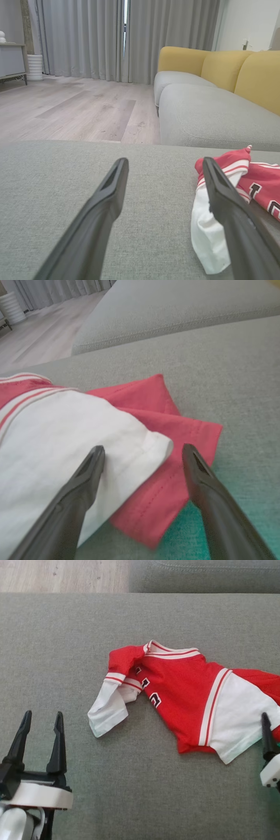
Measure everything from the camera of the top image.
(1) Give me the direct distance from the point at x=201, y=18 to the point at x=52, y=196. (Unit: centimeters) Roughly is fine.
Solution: 368 centimeters
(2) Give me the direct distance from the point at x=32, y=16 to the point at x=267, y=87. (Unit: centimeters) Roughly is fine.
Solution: 356 centimeters
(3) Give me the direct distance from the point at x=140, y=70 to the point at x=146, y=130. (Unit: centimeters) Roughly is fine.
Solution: 230 centimeters
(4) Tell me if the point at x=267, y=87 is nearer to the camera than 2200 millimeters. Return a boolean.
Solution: True
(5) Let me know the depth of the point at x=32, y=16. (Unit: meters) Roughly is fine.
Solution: 3.15 meters
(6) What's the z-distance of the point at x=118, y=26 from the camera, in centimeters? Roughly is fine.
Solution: 324 centimeters
